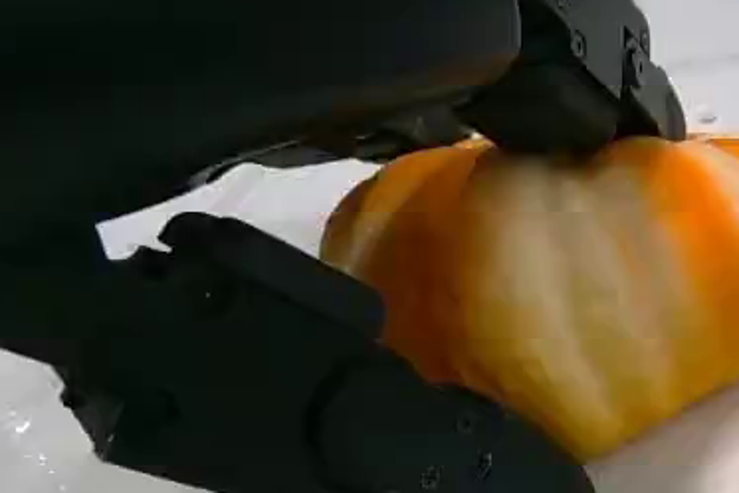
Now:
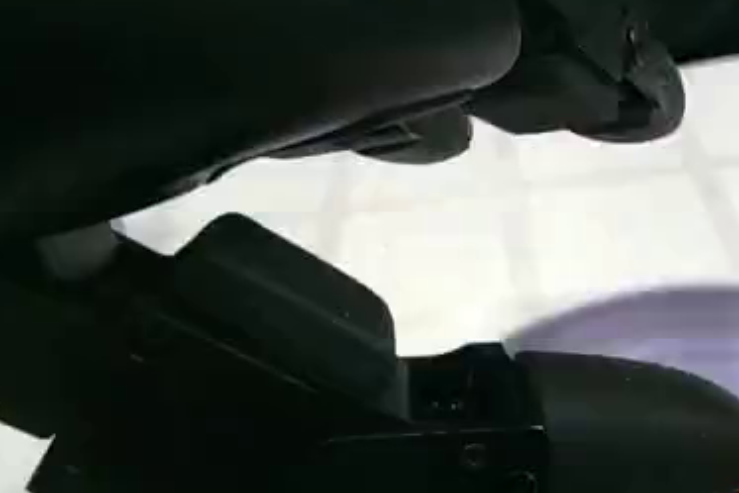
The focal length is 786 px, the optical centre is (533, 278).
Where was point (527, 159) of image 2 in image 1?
out of view
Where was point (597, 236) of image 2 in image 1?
out of view
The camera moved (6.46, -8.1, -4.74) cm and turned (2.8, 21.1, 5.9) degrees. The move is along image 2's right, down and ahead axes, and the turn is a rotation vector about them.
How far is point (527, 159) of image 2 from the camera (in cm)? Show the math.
In image 1: out of view, so can't triangulate
Depth by eye ≈ 40.3 cm
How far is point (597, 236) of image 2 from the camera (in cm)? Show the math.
In image 1: out of view, so can't triangulate
Depth by eye ≈ 34.3 cm
